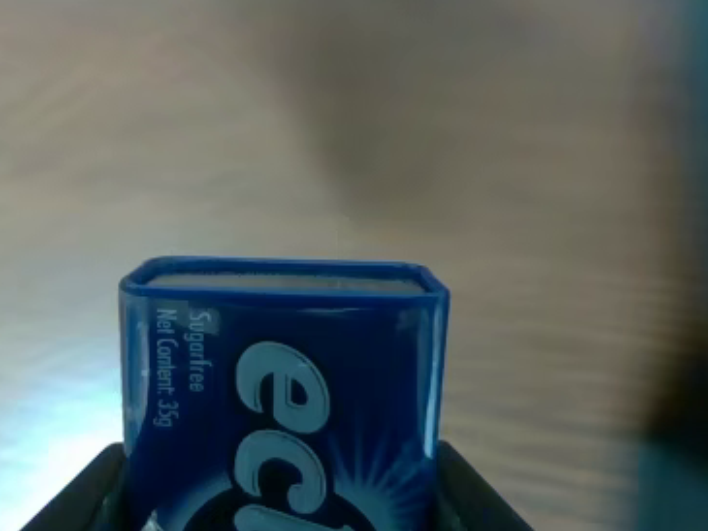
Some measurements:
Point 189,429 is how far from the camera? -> It's 7.2 cm away.
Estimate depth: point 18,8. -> It's about 22.6 cm away.
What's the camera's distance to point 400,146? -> It's 25.0 cm away.
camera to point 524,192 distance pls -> It's 25.8 cm away.
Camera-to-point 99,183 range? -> Estimated at 23.4 cm.
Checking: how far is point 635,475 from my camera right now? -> I'd say 27.1 cm.
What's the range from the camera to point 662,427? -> Roughly 27.2 cm from the viewpoint.
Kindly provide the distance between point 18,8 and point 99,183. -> That's roughly 7.4 cm.
